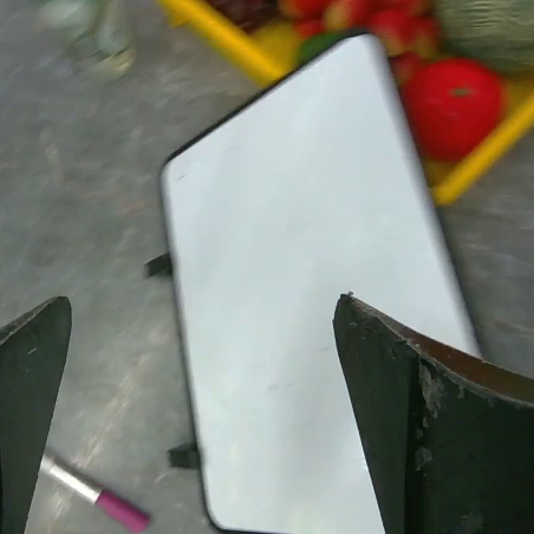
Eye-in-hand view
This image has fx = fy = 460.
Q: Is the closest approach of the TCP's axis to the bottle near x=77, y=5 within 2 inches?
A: no
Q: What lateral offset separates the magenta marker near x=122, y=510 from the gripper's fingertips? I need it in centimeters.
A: left 6.5 centimeters
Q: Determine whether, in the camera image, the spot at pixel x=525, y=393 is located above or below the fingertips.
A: below
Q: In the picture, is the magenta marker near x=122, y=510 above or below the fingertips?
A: below
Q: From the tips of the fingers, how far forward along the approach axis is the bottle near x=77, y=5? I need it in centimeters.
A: 32.2 centimeters
